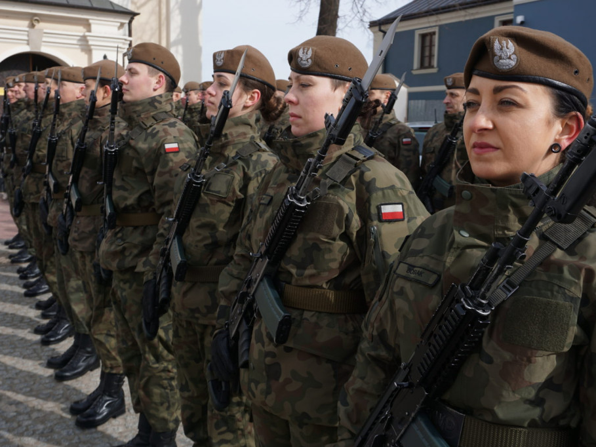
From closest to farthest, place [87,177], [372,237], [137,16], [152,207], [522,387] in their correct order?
[522,387]
[372,237]
[152,207]
[87,177]
[137,16]

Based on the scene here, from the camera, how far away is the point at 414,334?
1512 millimetres

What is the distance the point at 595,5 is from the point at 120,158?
14.5 meters

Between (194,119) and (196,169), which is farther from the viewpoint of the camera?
(194,119)

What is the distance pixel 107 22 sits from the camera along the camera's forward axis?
20.4 metres

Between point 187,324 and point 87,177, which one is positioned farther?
point 87,177

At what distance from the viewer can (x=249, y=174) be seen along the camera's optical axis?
3065 mm

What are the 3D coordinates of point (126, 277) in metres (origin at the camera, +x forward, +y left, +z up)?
(3.72, 0.98, -0.31)

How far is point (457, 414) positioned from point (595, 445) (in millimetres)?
265

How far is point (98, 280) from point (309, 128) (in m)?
2.30

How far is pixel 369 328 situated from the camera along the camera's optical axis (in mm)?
1652

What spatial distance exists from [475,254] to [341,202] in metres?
0.80

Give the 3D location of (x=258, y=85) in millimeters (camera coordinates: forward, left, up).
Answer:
(3333, 205, 709)

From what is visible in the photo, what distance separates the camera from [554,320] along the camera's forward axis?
1.24m

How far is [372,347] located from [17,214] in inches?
273

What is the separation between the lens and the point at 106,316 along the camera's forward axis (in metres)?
4.30

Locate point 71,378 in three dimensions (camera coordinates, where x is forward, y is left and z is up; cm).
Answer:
(478, 167, -114)

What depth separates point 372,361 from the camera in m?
1.62

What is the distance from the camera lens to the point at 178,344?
3228mm

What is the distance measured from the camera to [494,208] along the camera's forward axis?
52.8 inches

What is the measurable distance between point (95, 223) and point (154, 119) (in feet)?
3.44

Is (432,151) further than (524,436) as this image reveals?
Yes

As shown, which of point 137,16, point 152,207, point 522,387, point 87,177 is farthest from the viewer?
point 137,16
